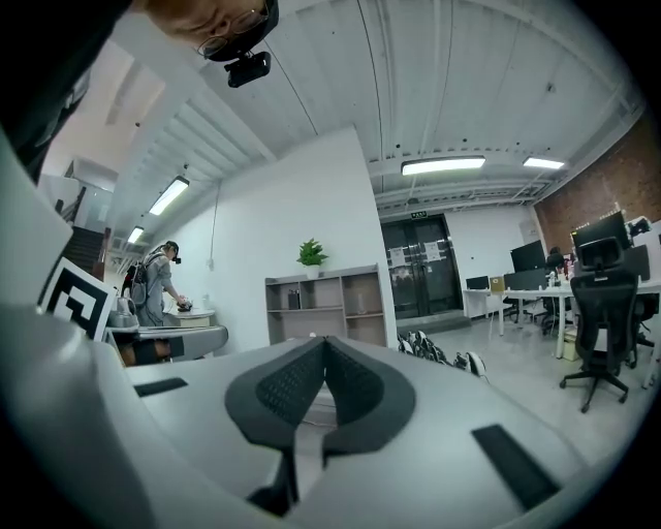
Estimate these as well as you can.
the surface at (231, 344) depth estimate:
1.4 m
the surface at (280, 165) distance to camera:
1.5 m
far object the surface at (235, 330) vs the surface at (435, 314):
the surface at (435, 314)
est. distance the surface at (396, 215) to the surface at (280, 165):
2.6 m
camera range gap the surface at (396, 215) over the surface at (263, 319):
1.9 m
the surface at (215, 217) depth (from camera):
1.7 m
